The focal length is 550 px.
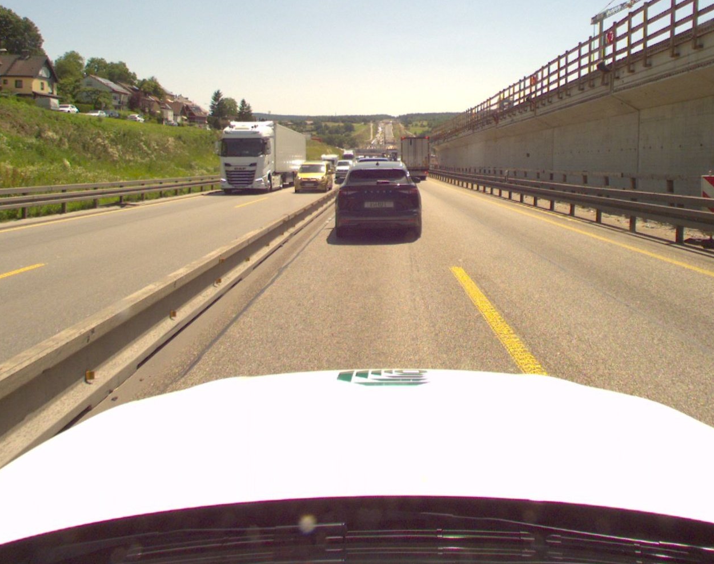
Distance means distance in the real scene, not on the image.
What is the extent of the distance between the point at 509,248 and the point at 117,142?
4870 centimetres

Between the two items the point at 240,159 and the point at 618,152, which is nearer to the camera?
the point at 618,152

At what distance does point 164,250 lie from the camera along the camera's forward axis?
10234 mm

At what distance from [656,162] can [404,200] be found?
11.9 metres

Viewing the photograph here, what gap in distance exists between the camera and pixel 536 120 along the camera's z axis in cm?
2887

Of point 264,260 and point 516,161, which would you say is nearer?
point 264,260

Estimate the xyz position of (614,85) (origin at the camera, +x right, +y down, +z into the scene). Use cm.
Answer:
(918, -679, 1836)

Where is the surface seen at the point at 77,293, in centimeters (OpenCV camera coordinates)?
(-332, 9, 693)

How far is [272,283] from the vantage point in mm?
7361

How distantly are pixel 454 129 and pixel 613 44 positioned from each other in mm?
42956

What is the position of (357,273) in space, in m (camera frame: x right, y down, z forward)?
(0.03, -0.15, 7.81)

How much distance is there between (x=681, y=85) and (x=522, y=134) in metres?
20.4

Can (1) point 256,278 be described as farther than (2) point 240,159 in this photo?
No

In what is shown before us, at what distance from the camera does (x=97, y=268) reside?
28.2 ft

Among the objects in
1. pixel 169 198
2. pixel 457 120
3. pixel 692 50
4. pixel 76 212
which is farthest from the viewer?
pixel 457 120

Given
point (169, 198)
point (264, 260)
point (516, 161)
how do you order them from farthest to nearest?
point (516, 161), point (169, 198), point (264, 260)

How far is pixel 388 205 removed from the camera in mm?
10827

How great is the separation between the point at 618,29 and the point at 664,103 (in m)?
3.05

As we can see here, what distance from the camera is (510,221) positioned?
14220 millimetres

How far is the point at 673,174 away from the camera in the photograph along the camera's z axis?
14.0m

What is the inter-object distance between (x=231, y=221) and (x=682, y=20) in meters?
13.4

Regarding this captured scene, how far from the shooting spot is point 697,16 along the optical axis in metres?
12.8

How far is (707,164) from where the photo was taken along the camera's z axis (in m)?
15.1
